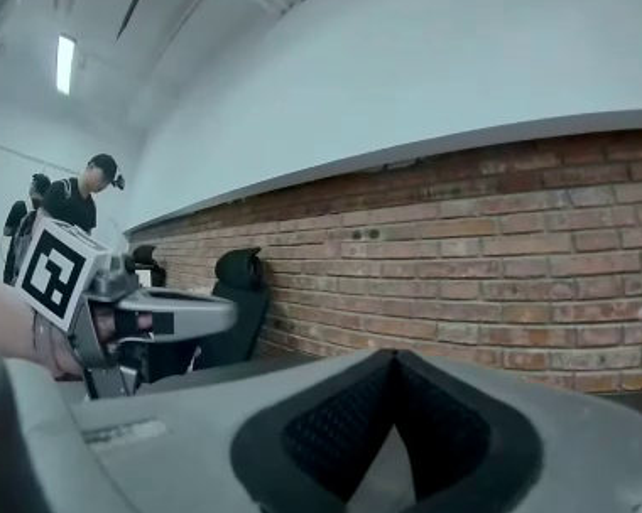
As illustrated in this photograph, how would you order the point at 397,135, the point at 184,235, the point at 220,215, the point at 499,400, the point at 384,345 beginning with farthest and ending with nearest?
the point at 184,235, the point at 220,215, the point at 384,345, the point at 397,135, the point at 499,400

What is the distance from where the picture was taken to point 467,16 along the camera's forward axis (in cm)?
52.8

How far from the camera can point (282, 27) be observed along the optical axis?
1.38 metres

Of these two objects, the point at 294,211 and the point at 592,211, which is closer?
the point at 592,211

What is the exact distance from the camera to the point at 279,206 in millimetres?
1235

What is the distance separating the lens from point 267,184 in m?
1.15

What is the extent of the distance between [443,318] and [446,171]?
0.45 meters

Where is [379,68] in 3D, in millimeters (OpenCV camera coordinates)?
(173, -675, 752)

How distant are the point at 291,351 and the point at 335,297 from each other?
32.9 centimetres

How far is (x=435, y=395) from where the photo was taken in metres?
0.08

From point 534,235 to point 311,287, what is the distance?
79.8cm

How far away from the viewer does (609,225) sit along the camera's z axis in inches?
14.27

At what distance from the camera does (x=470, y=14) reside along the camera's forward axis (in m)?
0.52

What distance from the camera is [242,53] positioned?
1.74 m

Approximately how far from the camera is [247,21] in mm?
1803

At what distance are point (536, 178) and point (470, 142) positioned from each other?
0.21 metres

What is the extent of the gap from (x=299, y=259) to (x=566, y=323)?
0.95 metres

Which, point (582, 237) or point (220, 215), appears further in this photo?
point (220, 215)

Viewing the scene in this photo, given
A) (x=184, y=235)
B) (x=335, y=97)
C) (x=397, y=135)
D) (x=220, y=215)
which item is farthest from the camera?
(x=184, y=235)

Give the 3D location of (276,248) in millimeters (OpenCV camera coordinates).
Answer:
(-206, -33, 1210)

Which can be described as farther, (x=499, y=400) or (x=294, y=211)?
(x=294, y=211)

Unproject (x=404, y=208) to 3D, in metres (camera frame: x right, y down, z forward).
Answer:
(0.266, -0.155, 0.780)

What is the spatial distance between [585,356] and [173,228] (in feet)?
9.25
